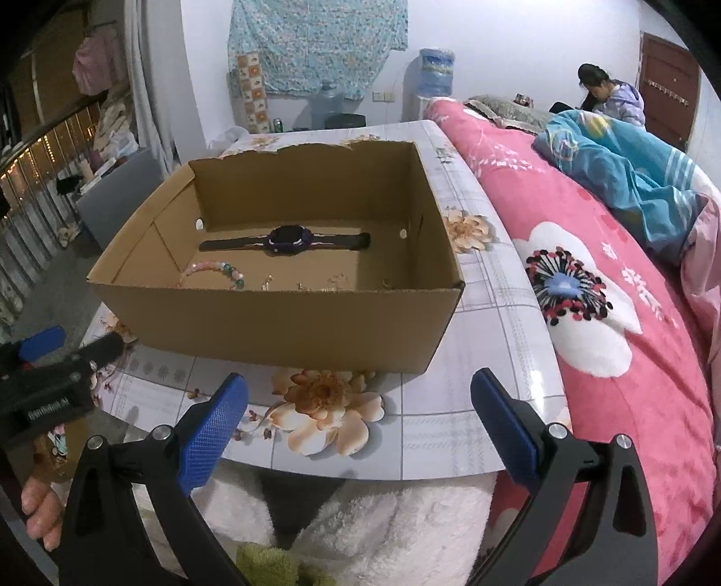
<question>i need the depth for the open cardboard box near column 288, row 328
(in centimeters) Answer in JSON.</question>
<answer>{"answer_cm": 17.8}</answer>
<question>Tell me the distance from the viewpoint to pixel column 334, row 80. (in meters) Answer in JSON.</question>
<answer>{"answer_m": 1.591}</answer>
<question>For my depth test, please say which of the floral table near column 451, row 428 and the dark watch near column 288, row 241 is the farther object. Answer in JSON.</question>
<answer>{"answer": "dark watch"}</answer>
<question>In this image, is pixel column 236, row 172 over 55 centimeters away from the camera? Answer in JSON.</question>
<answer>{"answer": false}</answer>
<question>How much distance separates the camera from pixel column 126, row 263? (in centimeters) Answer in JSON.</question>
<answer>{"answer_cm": 20.7}</answer>
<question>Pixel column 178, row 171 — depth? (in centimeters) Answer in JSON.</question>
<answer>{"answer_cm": 27.2}</answer>
